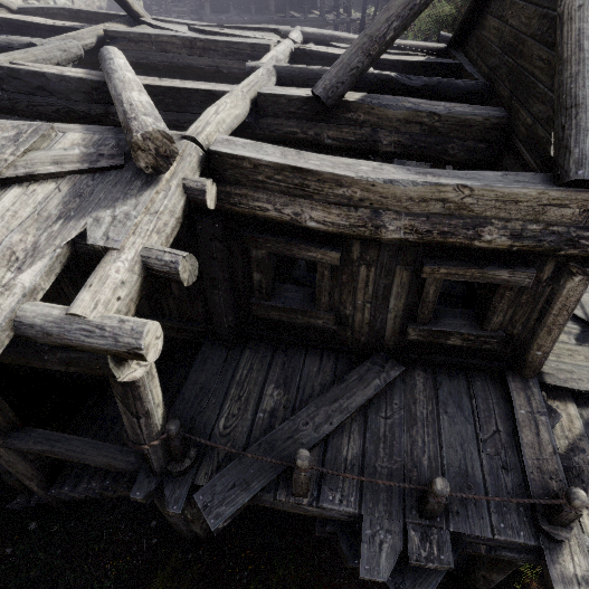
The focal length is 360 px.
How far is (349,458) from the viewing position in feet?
15.5

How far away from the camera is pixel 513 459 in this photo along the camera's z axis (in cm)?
474

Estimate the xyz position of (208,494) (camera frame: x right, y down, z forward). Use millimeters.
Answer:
(-1029, 2412, 4373)

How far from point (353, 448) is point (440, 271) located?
2.62 m

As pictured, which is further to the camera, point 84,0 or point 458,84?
point 84,0

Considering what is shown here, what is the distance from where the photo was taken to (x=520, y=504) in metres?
4.36

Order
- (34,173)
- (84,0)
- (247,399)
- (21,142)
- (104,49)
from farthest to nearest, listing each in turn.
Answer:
(84,0)
(104,49)
(247,399)
(21,142)
(34,173)

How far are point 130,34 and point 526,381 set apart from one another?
1174 centimetres

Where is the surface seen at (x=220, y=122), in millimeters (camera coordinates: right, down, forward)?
(-960, -2260, 4717)

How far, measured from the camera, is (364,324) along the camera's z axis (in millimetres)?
5470

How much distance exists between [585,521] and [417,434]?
7.19 ft

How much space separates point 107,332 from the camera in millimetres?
2786

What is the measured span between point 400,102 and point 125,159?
434 cm

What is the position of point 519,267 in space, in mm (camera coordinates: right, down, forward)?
(2781, -331, 4314)

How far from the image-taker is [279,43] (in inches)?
349

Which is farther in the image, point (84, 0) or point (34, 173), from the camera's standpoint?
point (84, 0)

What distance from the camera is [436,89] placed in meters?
6.79

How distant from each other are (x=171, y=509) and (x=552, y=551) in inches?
175

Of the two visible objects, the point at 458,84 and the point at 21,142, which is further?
the point at 458,84

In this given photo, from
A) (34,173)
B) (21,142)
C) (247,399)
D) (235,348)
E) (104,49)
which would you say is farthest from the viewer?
(104,49)

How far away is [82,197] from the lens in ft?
11.9

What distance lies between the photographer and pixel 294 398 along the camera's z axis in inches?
209

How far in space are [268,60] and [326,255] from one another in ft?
16.9
